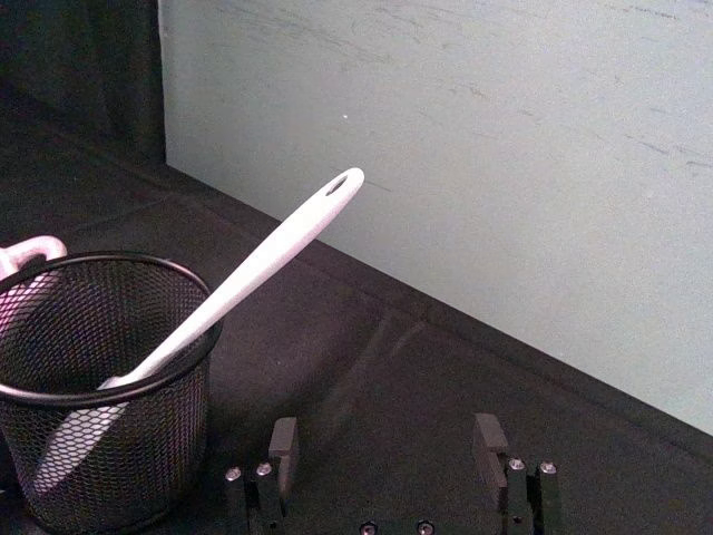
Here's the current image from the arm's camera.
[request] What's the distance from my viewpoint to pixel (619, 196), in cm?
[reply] 56.7 cm
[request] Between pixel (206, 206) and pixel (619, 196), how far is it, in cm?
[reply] 51.2 cm
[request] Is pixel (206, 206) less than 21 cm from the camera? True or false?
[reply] false
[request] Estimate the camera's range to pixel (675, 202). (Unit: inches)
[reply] 21.2 in
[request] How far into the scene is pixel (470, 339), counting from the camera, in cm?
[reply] 36.6 cm
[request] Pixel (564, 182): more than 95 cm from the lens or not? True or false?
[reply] false
